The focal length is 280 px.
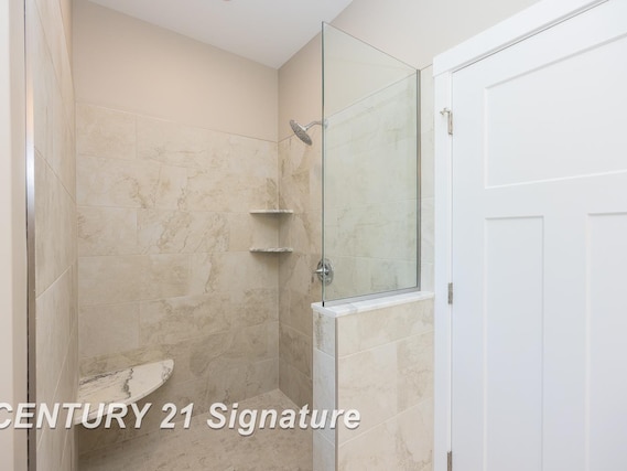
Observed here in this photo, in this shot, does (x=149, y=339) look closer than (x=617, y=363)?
No

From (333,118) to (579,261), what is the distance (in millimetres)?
1016

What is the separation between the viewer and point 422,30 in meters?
1.33

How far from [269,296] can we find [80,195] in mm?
1426

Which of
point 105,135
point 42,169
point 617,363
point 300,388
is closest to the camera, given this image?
point 42,169

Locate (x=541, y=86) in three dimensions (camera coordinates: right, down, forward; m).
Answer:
(0.77, -0.51, 0.99)

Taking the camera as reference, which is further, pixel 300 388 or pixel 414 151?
pixel 300 388

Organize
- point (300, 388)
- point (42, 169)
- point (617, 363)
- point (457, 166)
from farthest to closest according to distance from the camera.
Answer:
1. point (300, 388)
2. point (457, 166)
3. point (617, 363)
4. point (42, 169)

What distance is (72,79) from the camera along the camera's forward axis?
4.69 feet

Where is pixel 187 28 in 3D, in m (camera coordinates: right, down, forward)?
(-0.85, -1.40, 1.84)

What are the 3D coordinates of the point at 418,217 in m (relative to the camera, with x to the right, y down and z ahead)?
(0.50, -0.09, 1.39)

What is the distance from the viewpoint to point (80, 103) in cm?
154

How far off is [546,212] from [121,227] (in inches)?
82.4

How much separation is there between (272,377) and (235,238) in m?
1.19

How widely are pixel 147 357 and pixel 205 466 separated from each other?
724 mm

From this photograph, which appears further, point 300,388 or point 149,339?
point 300,388

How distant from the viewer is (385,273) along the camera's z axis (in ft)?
4.45

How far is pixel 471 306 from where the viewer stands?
1185mm

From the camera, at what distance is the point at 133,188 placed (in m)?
1.71

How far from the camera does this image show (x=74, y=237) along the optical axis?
56.3 inches

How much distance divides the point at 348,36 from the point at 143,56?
1387 mm

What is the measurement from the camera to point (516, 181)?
106 cm

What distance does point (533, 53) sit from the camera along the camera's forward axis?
1.00 m
